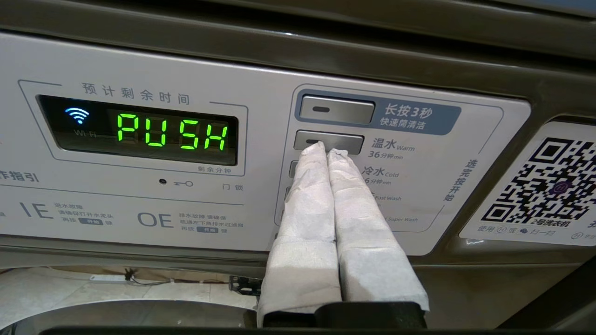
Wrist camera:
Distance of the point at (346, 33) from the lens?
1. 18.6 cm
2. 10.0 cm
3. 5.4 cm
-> 2. 10.0 cm
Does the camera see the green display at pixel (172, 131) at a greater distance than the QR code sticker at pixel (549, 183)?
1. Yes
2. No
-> 2. No
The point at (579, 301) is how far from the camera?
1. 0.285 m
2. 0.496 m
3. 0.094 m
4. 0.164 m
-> 1. 0.285 m
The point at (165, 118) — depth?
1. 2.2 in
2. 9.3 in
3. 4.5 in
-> 3. 4.5 in
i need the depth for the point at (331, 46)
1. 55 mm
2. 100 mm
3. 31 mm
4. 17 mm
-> 2. 100 mm
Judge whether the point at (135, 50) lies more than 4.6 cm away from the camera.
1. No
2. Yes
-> 2. Yes
